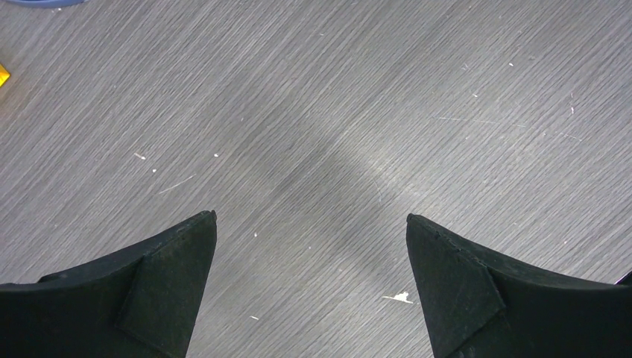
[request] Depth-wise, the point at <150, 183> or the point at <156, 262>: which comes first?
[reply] the point at <156, 262>
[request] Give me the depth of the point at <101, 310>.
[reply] around 7.0 centimeters
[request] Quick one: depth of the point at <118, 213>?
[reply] around 27.4 centimeters
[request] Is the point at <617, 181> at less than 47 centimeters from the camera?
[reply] yes
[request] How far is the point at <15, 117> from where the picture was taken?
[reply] around 28.0 centimeters
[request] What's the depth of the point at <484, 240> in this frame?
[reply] around 24.7 centimeters
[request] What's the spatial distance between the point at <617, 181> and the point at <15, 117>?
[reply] around 49.3 centimeters
